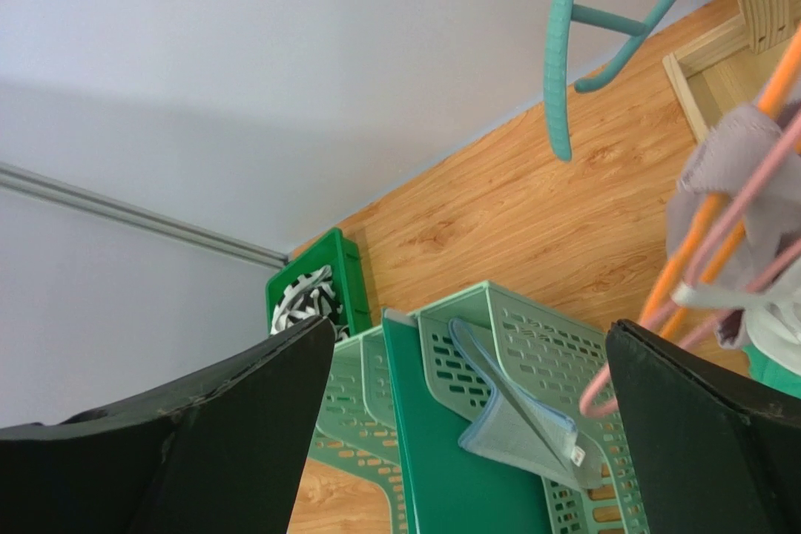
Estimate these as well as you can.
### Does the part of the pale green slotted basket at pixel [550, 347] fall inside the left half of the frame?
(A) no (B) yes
(A) no

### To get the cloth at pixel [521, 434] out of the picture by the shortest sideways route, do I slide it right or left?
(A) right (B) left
(A) right

